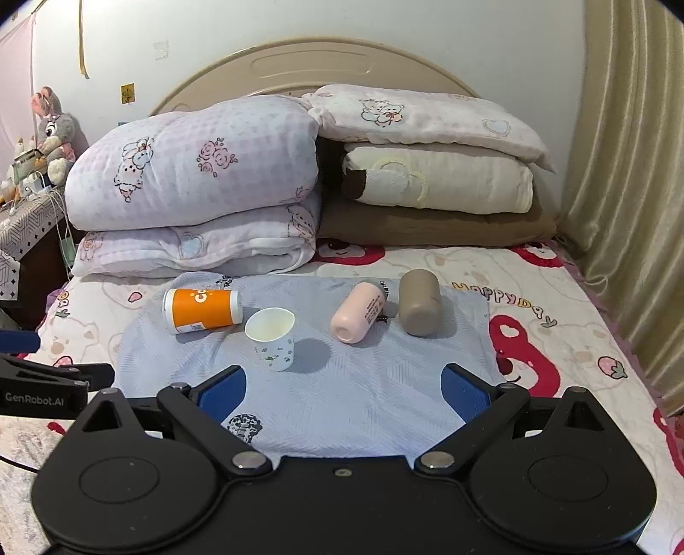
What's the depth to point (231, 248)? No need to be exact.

About 649 mm

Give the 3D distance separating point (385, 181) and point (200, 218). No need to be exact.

About 418 mm

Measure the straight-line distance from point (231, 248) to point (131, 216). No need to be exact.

About 252 mm

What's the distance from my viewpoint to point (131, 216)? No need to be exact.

About 577 mm

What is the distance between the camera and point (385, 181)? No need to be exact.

About 676 mm

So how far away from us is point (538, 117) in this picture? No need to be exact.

About 961 mm

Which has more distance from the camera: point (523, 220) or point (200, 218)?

Point (523, 220)

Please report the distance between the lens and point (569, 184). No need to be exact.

About 1058 mm

